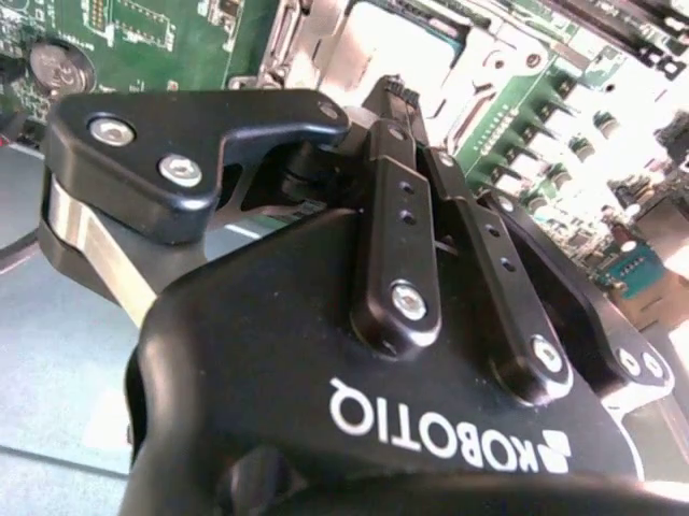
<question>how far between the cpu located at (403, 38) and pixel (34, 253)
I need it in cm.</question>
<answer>About 14.0 centimetres</answer>
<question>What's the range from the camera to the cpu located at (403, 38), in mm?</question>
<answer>About 144 millimetres</answer>
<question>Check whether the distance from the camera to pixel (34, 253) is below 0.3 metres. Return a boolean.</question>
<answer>True</answer>
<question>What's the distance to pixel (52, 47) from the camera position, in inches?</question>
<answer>About 6.2 inches</answer>
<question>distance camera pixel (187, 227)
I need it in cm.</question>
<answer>About 7.1 centimetres</answer>
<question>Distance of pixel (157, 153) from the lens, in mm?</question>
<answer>About 72 millimetres</answer>
